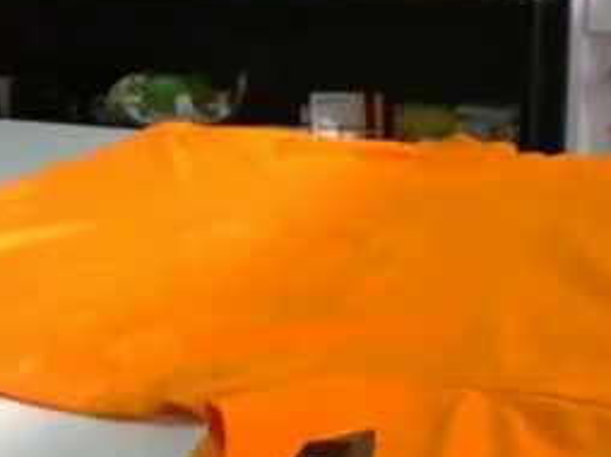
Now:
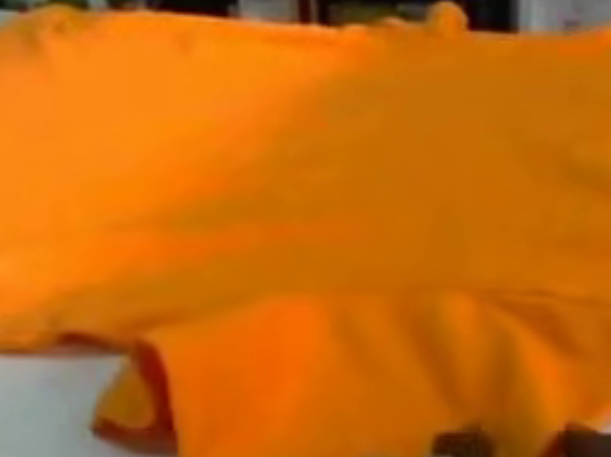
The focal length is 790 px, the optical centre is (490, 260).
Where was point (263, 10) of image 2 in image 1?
[331, 112]
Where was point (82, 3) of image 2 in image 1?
[172, 105]
